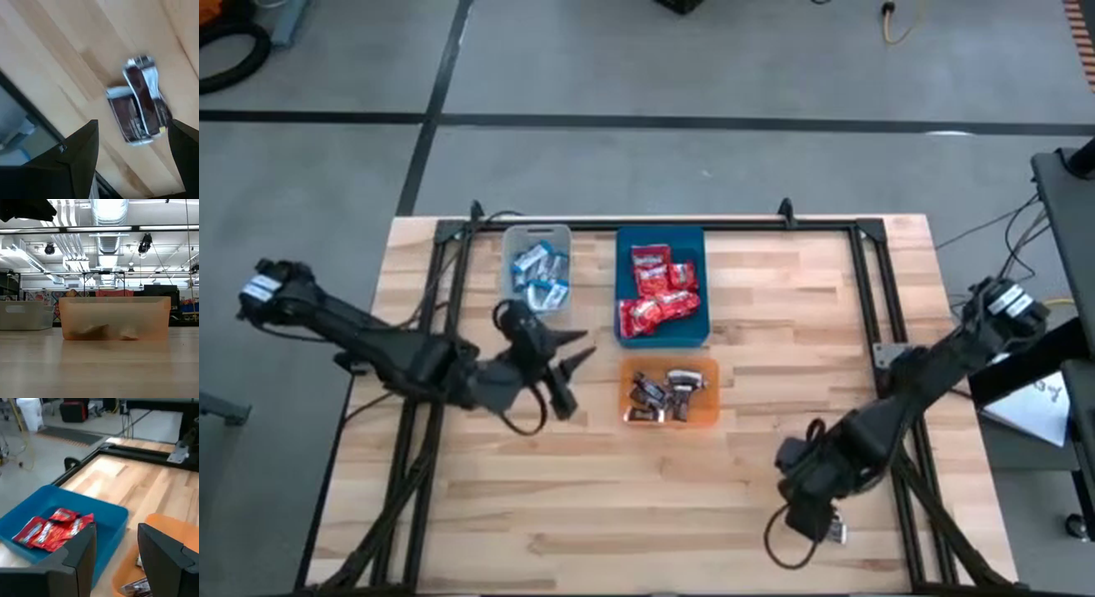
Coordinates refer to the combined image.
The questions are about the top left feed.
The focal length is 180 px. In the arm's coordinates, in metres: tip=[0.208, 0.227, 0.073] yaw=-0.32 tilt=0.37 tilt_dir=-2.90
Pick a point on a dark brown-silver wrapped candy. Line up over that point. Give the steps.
Dark brown-silver wrapped candy: pixel (140, 102)
Going straight down, the gripper lands at: (156, 84)
Error right in the picture ≈ -0.012 m
Error up in the picture ≈ -0.020 m
Picture right, in the arm's axes = (cos(yaw), sin(yaw)) = (cos(-0.32), sin(-0.32)) = (0.949, -0.315)
Picture up, in the arm's axes = (-sin(yaw), cos(yaw)) = (0.315, 0.949)
Move = error right × picture right + error up × picture up = -0.012 × (0.949, -0.315) + (-0.020) × (0.315, 0.949) = (-0.018, -0.015) m
Goal = tip + move = (0.208, 0.227) + (-0.018, -0.015) = (0.190, 0.212) m
Length of the move = √((-0.018)² + (-0.015)²) = 0.023 m
Already lined up (within 0.02 m)? 0.023 ≥ 0.02, so no
